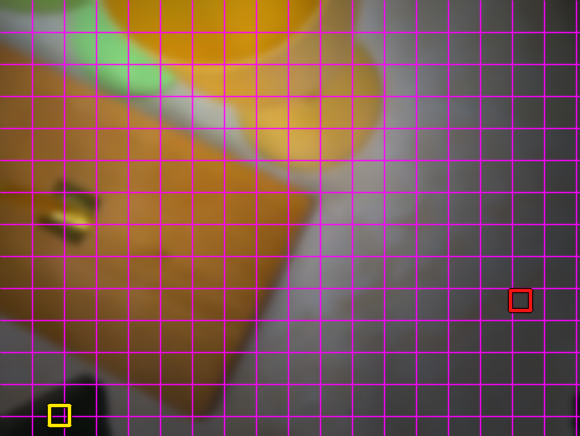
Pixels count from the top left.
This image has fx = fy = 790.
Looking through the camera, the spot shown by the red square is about 368 millimeters away.
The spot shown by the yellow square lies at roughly 126 millimeters from the camera.
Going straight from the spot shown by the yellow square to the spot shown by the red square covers 283 millimeters.
